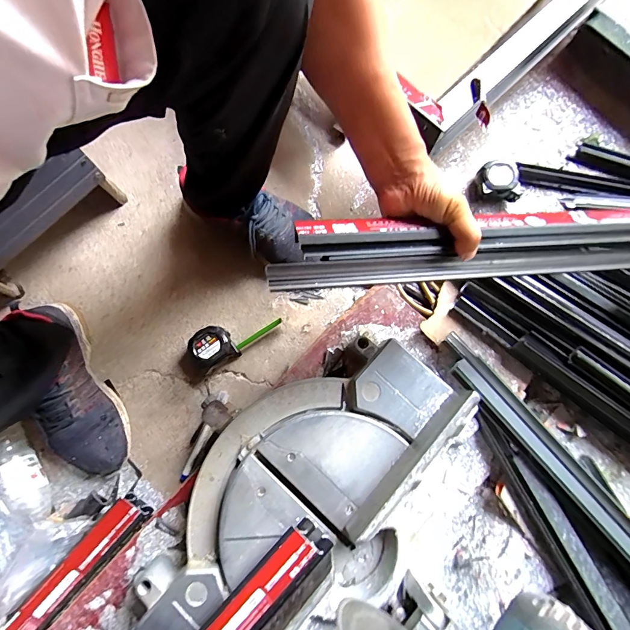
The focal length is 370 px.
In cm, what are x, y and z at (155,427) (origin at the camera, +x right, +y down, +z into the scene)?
(-25.6, 18.0, 59.5)

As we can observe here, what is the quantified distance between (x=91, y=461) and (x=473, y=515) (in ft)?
1.90

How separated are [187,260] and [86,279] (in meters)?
0.17

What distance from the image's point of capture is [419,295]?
62.0cm

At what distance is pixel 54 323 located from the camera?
0.54 metres

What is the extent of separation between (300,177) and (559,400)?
0.58m

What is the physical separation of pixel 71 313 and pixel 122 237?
15.7 centimetres

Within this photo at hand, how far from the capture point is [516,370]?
0.58 meters

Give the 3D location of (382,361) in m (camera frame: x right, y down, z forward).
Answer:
(0.093, 0.063, 0.507)

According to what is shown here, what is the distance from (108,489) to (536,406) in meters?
0.68

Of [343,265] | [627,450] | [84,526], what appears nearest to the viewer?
[343,265]

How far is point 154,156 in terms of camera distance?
69.1 cm

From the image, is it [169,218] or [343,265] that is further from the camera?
[169,218]

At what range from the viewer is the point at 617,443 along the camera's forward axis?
57.8 centimetres

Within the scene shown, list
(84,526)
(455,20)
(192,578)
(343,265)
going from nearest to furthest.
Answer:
(343,265)
(192,578)
(84,526)
(455,20)

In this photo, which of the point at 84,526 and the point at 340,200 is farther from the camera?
the point at 340,200

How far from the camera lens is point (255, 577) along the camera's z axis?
16.77 inches

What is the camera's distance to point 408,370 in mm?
508

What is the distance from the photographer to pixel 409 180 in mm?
402

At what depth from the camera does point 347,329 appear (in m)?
0.59

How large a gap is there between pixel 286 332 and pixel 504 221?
35.7cm

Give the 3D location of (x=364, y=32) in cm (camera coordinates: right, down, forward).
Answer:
(4.4, -25.3, 33.1)

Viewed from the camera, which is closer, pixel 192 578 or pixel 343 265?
pixel 343 265
